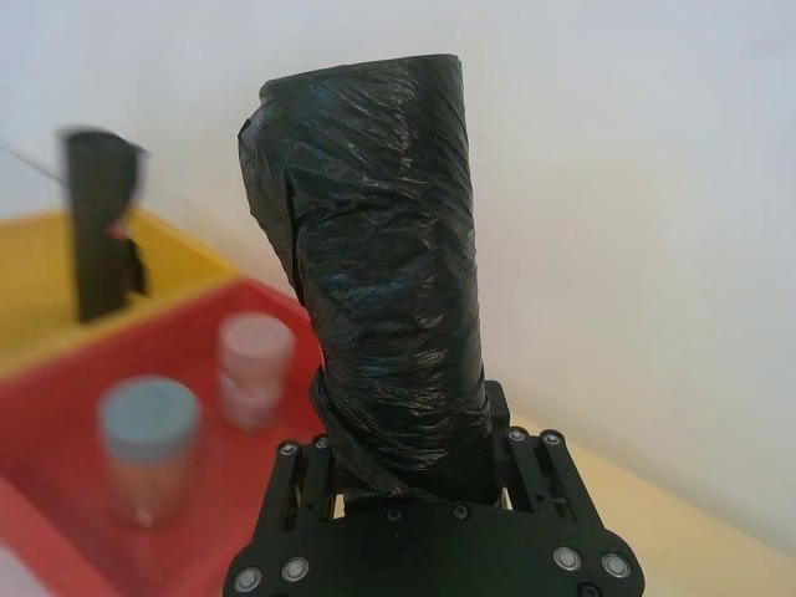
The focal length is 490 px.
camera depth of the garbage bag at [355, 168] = 10 centimetres
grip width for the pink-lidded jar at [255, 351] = 5 centimetres
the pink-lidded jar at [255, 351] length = 9 centimetres
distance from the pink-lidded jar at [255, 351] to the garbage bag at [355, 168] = 26 centimetres
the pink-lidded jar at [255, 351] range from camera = 33 centimetres
